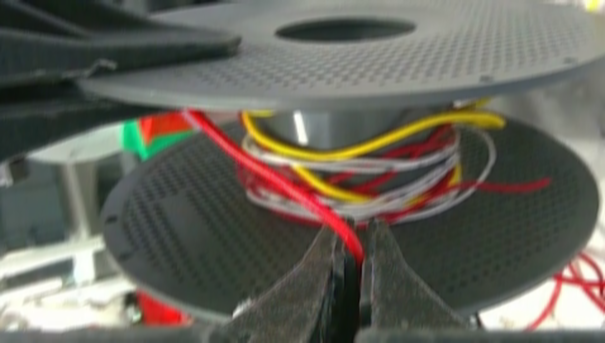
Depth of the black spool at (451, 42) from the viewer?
0.162 metres
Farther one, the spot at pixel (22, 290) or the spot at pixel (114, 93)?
the spot at pixel (22, 290)
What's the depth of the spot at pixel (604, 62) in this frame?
0.143 metres
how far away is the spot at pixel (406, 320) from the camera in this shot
0.079 metres
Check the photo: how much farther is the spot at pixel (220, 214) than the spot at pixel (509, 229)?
0.032 metres
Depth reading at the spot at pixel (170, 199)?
0.220 metres
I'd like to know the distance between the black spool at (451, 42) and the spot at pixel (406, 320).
0.107 metres
